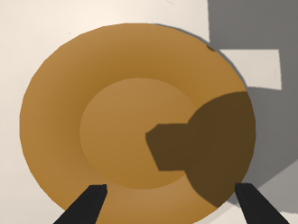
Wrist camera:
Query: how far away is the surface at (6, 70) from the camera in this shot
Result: 6.7 inches.
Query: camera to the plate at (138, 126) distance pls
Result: 6.9 inches.
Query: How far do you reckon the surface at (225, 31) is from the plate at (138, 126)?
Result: 3.8 inches.
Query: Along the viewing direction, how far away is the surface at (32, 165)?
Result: 7.1 inches.
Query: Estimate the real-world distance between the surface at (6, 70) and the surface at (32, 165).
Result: 2.8 inches.
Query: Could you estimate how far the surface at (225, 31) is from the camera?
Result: 5.8 inches.
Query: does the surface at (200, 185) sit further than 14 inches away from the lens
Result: No.
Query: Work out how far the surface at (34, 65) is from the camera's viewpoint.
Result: 6.6 inches.
